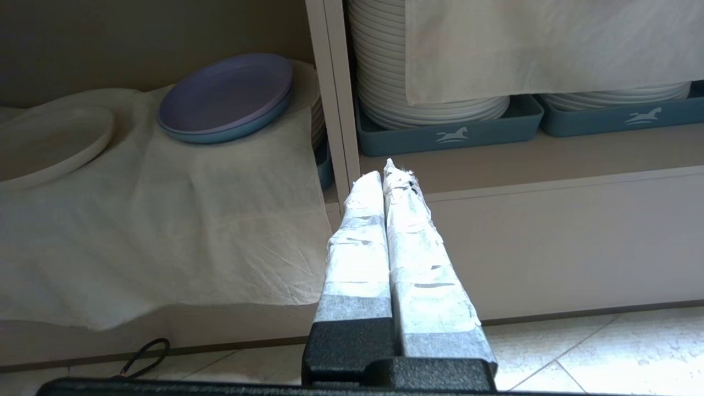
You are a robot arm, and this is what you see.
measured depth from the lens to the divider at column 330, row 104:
357 mm.
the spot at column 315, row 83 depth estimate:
505 mm.
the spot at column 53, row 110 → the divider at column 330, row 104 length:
514 mm.
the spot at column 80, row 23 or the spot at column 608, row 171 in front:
The spot at column 608, row 171.
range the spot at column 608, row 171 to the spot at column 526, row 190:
107 mm.
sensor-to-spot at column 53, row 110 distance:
570 mm.
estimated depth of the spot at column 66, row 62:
633 mm.
